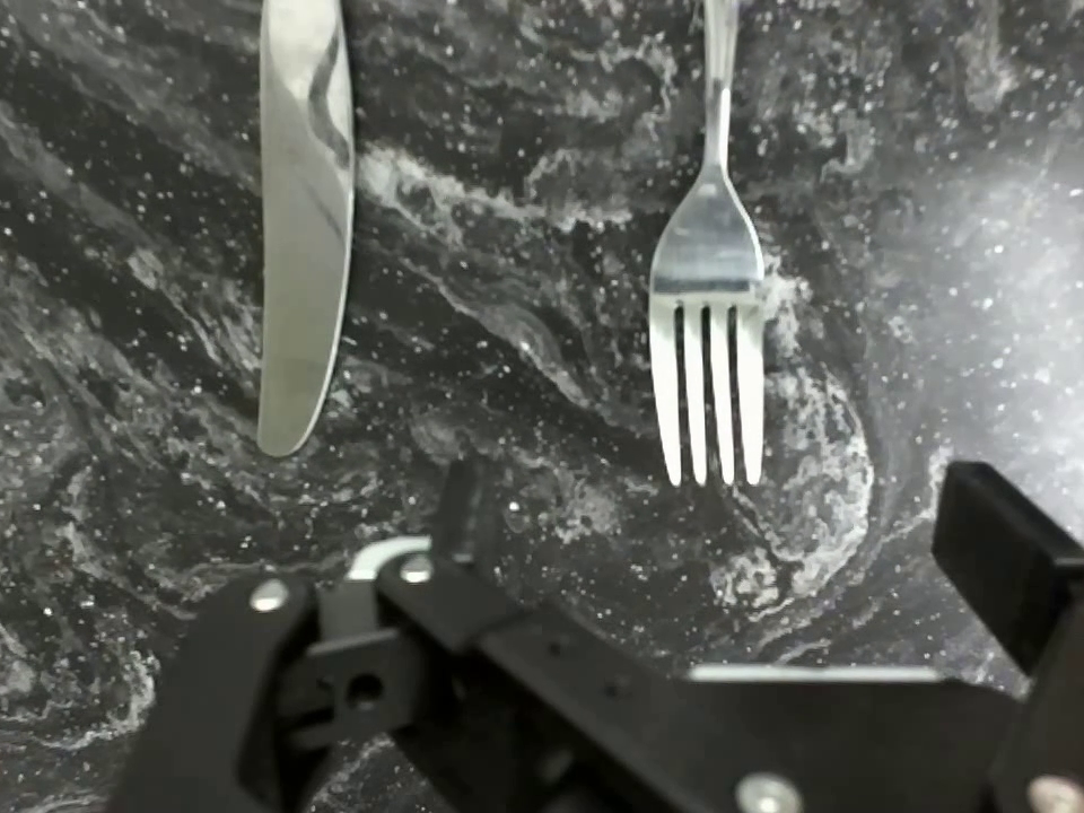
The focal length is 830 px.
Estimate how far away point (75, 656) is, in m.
0.222
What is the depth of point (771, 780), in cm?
7.1
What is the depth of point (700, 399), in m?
0.195
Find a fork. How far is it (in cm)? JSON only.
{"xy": [708, 272], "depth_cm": 19.4}
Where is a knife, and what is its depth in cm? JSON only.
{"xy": [306, 103], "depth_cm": 18.4}
